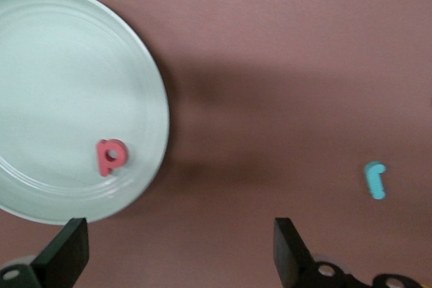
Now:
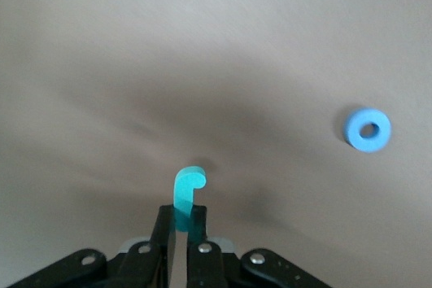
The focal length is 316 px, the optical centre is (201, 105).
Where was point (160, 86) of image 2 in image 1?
[308, 114]
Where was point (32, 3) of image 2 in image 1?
[209, 88]
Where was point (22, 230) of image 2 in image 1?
[232, 239]
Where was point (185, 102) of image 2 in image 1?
[327, 120]
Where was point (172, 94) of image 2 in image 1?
[317, 117]
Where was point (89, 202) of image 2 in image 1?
[274, 206]
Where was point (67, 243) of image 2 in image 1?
[265, 239]
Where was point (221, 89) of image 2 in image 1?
[350, 103]
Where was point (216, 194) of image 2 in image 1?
[364, 176]
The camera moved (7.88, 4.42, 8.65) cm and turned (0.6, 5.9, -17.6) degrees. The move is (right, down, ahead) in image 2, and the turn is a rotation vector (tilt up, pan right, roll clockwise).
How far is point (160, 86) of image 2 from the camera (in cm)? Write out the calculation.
Same point in image 1: (308, 114)
Lens distortion: small
With the camera's turn undone = (308, 114) rotated by (-0.6, -5.9, 17.6) degrees = (265, 143)
Parallax in x = 265 - 160 = 105 px
Pixels from centre = 265 - 201 = 64 px
Depth = (focal length × move right - pixels from centre × move ahead) / parallax = (316 × 7.88 - 64 × 8.65) / 105 = (2490.08 - 553.6) / 105 = 1936.48 / 105 = 18.4 cm
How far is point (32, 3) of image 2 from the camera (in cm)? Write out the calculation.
Same point in image 1: (209, 88)
Lens distortion: small
With the camera's turn undone = (209, 88) rotated by (-0.6, -5.9, 17.6) degrees = (181, 89)
Parallax in x = 181 - 32 = 149 px
Pixels from centre = 181 - 201 = -20 px
Depth = (focal length × move right - pixels from centre × move ahead) / parallax = (316 × 7.88 - (-20) × 8.65) / 149 = (2490.08 - (-173)) / 149 = 2663.08 / 149 = 17.9 cm
